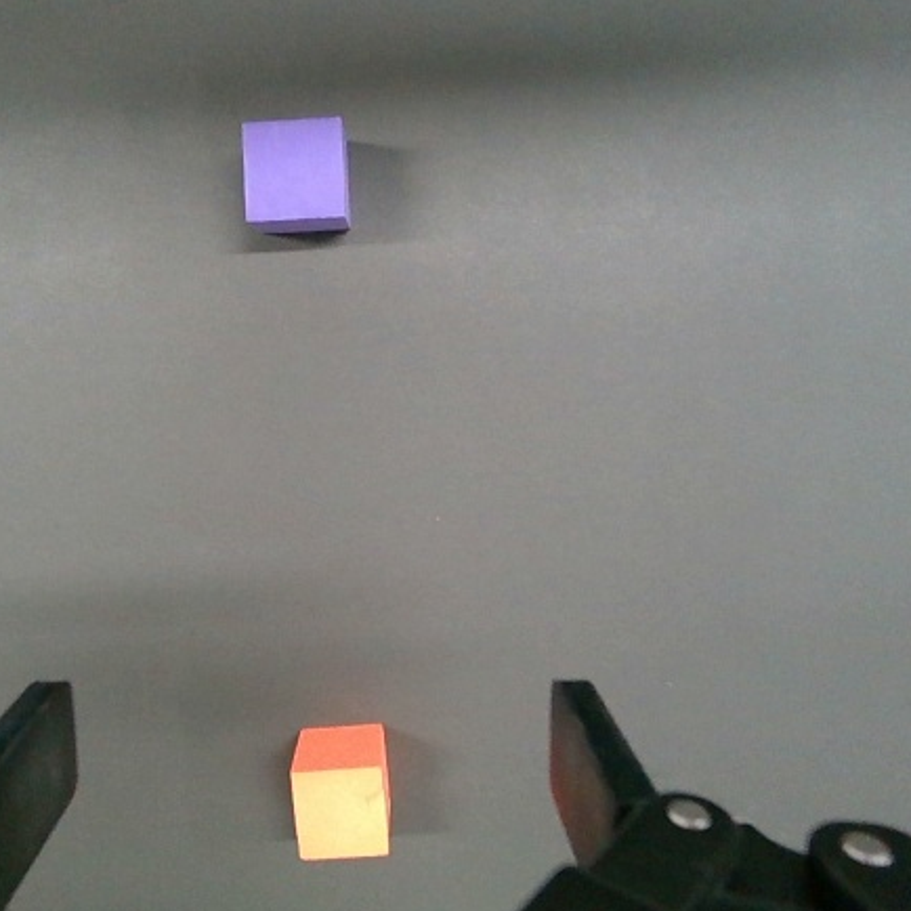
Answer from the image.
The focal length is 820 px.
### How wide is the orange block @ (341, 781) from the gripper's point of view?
Approximately 6.2 cm.

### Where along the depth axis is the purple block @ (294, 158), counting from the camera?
Roughly 49.3 cm from the viewpoint.

